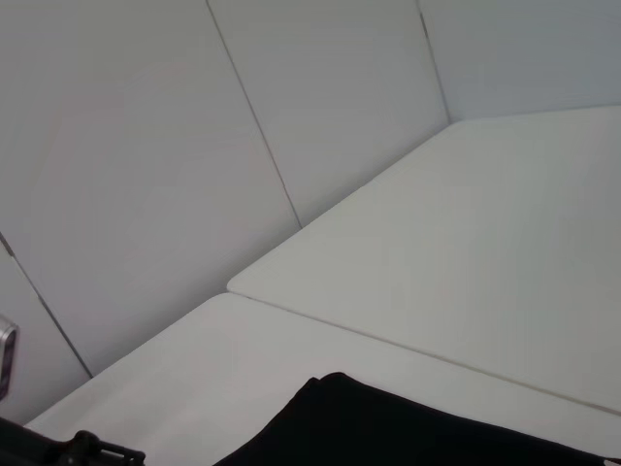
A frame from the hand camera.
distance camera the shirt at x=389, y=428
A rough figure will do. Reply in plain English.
The depth of the shirt at x=389, y=428 is 18 in.
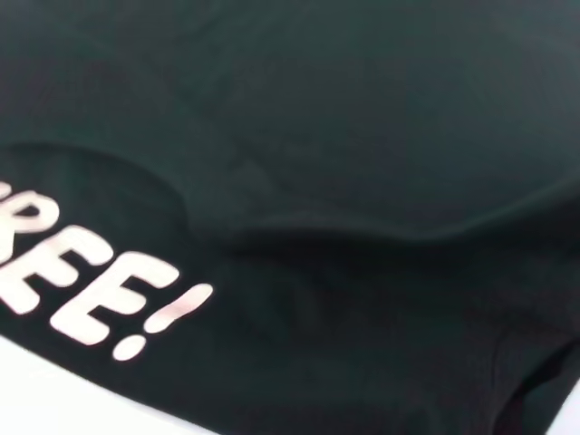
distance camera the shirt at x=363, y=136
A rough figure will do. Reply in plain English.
The depth of the shirt at x=363, y=136 is 12 in.
